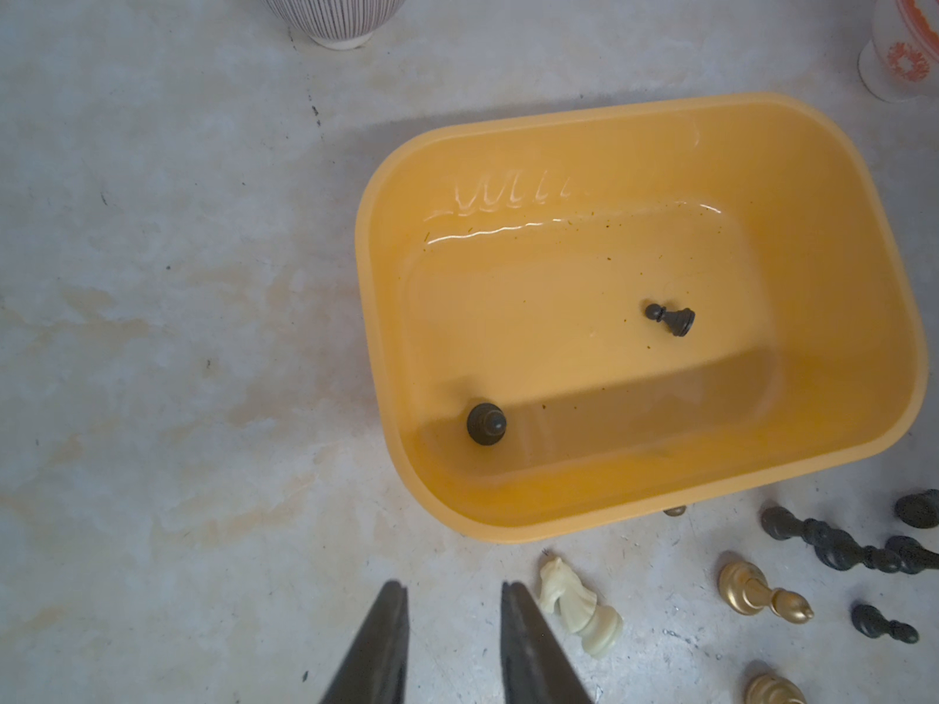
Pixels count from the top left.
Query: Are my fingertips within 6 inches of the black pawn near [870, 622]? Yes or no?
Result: No.
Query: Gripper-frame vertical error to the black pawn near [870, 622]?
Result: 4.8 inches down.
